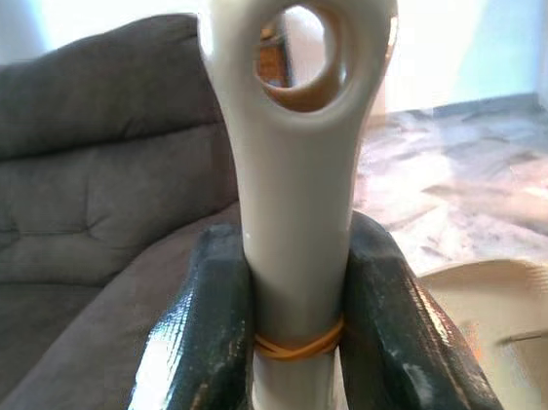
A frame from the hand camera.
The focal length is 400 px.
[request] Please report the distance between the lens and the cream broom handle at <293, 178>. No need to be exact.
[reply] 6 cm
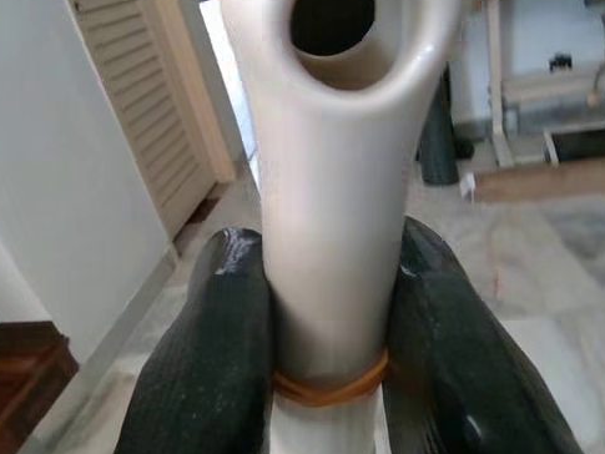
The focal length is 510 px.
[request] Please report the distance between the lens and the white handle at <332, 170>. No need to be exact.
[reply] 6 cm
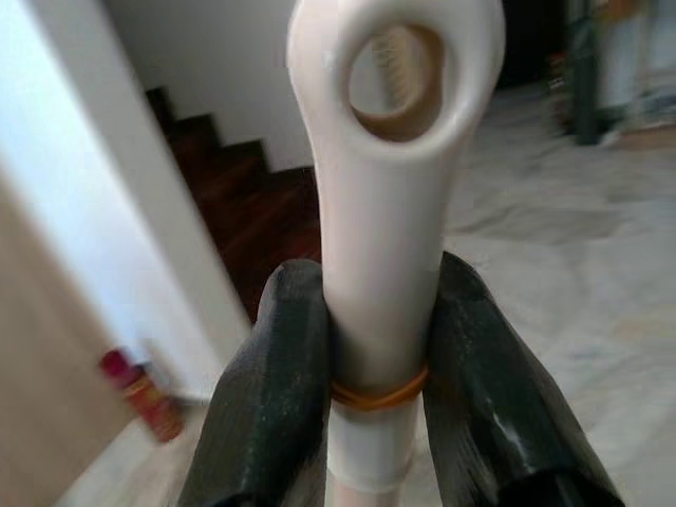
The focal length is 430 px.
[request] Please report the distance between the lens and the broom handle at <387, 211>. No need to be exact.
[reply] 6 cm
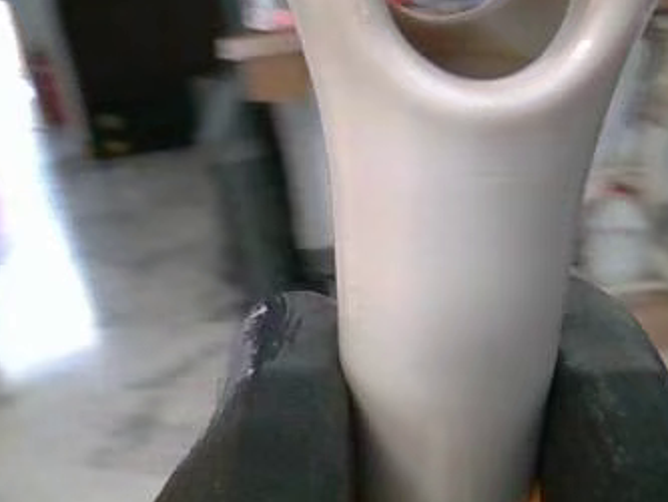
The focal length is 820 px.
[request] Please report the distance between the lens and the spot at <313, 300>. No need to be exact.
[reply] 9 cm
